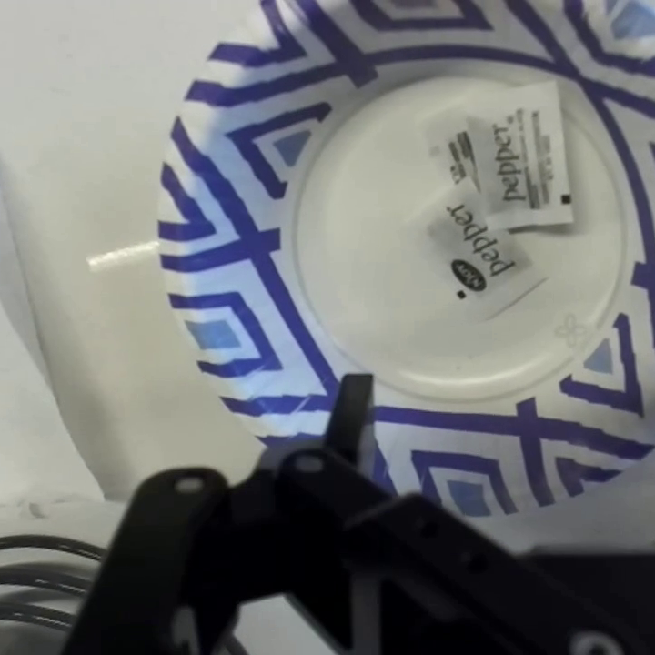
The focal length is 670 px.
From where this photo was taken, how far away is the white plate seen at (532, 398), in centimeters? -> Roughly 20.4 cm
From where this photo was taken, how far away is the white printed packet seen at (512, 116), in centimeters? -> Roughly 17.7 cm
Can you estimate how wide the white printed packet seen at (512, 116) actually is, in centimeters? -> Roughly 2.4 cm
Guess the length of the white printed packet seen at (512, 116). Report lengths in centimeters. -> Roughly 3.6 cm
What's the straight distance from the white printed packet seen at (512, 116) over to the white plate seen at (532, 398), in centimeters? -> Roughly 8.3 cm
